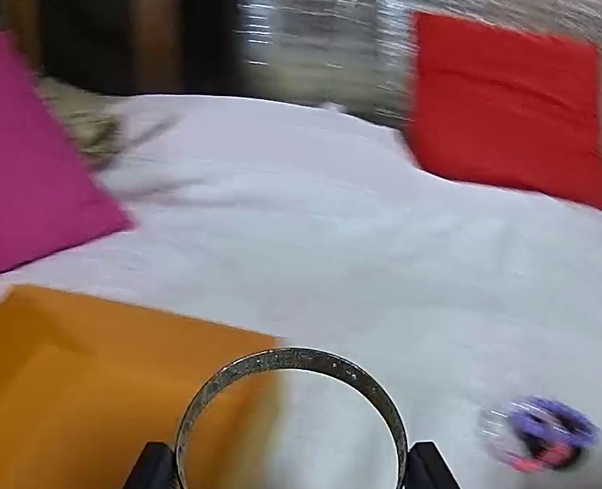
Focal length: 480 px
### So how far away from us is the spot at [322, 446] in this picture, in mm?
About 265 millimetres.

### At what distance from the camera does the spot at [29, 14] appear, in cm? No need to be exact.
About 85 centimetres.

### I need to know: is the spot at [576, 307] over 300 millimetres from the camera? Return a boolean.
True

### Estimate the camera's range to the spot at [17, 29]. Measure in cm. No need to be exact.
About 87 centimetres.

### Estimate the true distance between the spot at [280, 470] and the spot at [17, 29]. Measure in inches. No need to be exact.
About 43 inches.

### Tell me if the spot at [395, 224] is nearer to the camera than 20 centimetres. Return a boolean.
False

